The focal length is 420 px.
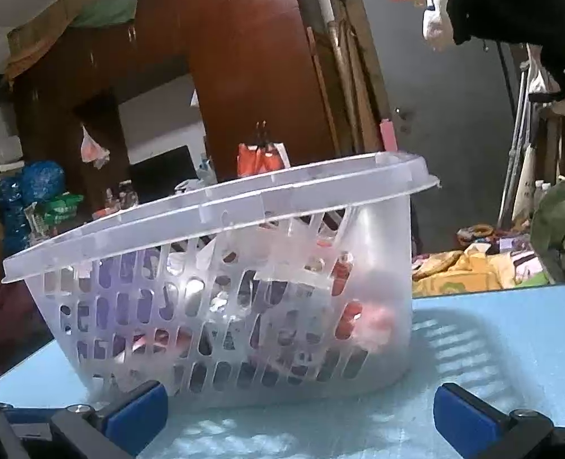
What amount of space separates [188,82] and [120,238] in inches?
126.10

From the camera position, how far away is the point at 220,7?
7.811 feet

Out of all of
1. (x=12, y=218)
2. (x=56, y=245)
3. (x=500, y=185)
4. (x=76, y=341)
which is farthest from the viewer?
(x=12, y=218)

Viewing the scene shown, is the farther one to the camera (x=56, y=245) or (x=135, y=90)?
(x=135, y=90)

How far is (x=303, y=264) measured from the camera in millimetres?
215

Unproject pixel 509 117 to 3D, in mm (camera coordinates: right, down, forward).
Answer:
(1389, -745, 2284)

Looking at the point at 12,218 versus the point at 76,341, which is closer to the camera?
the point at 76,341

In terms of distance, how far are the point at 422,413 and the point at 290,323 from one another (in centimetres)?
8.9

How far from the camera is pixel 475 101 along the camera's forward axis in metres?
2.326

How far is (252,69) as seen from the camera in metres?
2.420

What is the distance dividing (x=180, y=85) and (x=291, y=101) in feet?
3.996

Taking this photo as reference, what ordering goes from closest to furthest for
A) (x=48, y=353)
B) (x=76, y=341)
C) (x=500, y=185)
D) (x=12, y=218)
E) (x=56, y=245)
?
(x=56, y=245) < (x=76, y=341) < (x=48, y=353) < (x=500, y=185) < (x=12, y=218)

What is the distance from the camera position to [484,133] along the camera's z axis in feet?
7.714

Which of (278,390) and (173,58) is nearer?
(278,390)

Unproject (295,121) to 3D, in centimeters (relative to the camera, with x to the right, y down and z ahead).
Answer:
(7.4, -63.9, 240.9)

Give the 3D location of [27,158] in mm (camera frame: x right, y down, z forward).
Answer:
(-2315, -714, 3281)

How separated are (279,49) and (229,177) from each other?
2.822ft

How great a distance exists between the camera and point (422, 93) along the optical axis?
2421mm

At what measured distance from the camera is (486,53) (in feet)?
7.327

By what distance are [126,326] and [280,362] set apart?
9.8 centimetres

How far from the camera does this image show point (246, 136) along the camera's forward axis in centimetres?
253.5

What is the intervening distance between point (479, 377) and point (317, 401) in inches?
3.95

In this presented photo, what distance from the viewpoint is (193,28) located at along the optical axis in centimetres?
247.3
